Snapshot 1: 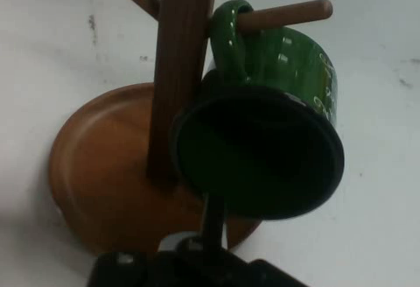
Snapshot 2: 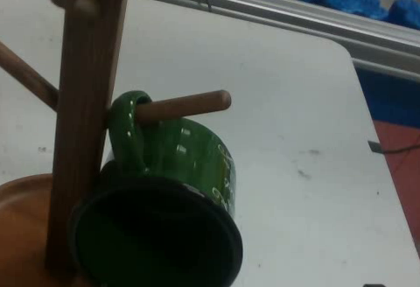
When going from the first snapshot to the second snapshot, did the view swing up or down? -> up
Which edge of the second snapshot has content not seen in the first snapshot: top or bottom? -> top
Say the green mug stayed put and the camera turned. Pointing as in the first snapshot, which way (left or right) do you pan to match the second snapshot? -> right
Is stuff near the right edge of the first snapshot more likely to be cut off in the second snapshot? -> no
